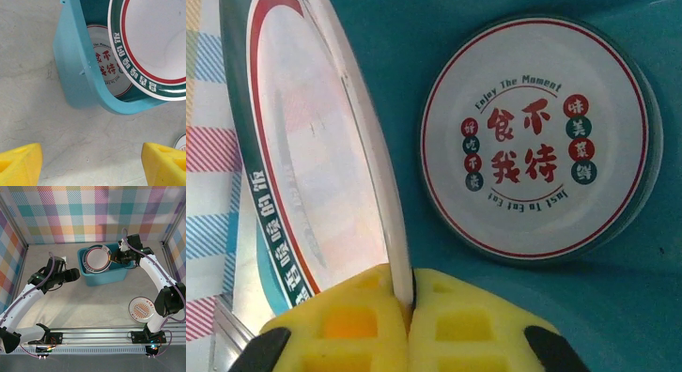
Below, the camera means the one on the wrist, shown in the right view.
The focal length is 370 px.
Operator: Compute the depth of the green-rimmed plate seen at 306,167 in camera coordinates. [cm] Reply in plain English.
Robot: The green-rimmed plate seen at 306,167 is at a depth of 18.2 centimetres.
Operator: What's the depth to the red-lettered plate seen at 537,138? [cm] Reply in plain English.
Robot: In this image, the depth of the red-lettered plate seen at 537,138 is roughly 26.5 centimetres.
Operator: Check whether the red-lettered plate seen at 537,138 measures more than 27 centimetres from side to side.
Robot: no
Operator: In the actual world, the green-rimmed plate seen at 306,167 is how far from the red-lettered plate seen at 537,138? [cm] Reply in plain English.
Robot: The green-rimmed plate seen at 306,167 and the red-lettered plate seen at 537,138 sit about 16.8 centimetres from each other.
